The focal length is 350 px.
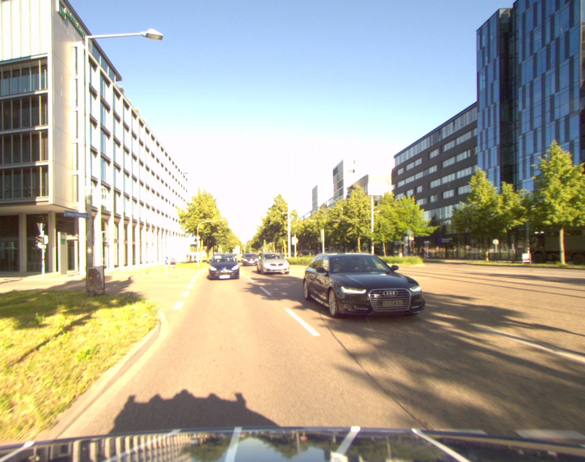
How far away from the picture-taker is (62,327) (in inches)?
278

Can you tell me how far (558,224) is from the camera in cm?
3467

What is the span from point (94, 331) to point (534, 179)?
39.4m

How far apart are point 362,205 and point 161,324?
1857 inches

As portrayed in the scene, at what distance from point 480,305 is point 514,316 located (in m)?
1.79

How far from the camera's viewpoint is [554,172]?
35249 millimetres

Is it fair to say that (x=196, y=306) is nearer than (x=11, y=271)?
Yes

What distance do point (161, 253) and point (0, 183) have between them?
123ft

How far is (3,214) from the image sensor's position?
3633 centimetres

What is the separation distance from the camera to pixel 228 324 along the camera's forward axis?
7961 mm

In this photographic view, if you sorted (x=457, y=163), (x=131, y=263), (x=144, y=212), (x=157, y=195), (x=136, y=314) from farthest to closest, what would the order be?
(x=457, y=163), (x=157, y=195), (x=144, y=212), (x=131, y=263), (x=136, y=314)

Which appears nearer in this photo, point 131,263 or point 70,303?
point 70,303

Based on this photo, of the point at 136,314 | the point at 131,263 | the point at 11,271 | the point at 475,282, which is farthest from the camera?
the point at 131,263

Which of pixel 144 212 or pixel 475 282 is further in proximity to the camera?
pixel 144 212

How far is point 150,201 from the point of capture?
6104 cm

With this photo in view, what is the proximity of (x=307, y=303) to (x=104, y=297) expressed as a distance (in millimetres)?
7331

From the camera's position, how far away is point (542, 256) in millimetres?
40578

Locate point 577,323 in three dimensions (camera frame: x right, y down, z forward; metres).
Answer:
(5.77, 1.96, 8.17)

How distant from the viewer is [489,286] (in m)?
15.4

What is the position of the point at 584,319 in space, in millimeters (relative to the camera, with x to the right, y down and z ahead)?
(6153, 1964, 8527)

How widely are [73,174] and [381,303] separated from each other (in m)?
36.5

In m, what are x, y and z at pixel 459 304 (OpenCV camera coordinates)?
(4.62, 2.14, 10.75)

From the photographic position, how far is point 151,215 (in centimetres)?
6091
